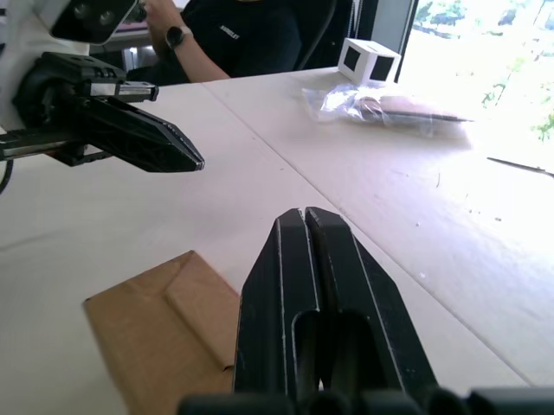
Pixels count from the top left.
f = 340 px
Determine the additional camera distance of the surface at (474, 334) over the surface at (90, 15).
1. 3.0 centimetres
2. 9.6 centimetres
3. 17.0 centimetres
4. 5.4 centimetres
4
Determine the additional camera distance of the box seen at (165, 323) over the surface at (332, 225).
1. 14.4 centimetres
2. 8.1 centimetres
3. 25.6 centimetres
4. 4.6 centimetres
2
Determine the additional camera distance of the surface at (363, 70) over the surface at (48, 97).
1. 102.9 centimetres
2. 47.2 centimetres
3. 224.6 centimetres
2
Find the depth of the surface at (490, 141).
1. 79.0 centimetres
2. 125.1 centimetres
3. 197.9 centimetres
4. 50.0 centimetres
4
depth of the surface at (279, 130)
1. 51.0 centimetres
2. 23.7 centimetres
1
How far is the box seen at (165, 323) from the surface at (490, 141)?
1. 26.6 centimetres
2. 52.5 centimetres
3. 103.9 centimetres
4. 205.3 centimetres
2
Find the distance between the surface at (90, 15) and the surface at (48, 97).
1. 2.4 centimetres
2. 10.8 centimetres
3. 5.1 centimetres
3
